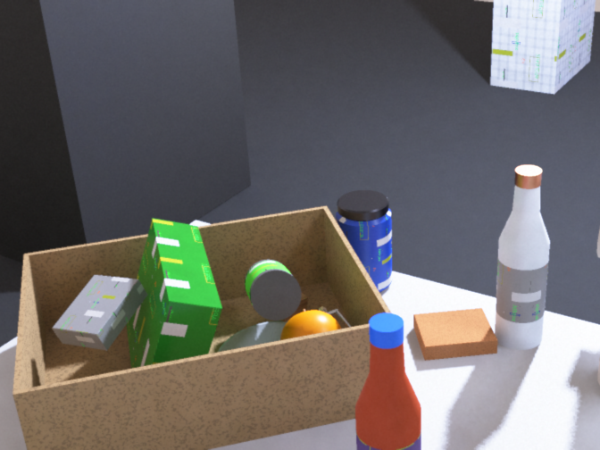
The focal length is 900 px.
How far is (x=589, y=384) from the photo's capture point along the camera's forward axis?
1039mm

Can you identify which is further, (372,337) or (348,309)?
(348,309)

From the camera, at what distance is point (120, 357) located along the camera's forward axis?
1143 mm

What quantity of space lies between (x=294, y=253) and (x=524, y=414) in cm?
39.6

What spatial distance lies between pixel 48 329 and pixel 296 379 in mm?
408

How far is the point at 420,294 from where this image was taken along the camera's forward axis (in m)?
1.24

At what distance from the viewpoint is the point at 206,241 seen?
1.20 m

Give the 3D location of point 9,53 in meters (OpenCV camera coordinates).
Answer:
(-0.800, -0.474, 2.500)

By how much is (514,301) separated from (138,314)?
0.46m

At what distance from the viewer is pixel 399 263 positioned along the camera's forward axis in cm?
275.5

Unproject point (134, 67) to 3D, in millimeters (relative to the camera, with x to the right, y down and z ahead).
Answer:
(-493, -469, 2688)

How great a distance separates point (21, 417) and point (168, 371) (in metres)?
0.15

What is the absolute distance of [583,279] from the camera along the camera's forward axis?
8.548 ft

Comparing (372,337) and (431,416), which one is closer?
(372,337)

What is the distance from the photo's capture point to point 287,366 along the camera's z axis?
0.96 metres

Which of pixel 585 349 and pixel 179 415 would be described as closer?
pixel 179 415

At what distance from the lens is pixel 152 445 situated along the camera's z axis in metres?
0.96

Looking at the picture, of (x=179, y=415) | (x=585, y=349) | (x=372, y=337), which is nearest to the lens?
(x=372, y=337)

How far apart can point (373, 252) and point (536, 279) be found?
234mm

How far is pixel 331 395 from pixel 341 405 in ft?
0.06

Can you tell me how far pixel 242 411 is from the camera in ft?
3.19

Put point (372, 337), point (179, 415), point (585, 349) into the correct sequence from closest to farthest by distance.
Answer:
point (372, 337) → point (179, 415) → point (585, 349)

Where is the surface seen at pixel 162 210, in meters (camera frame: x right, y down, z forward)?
(-0.446, -0.048, 2.936)
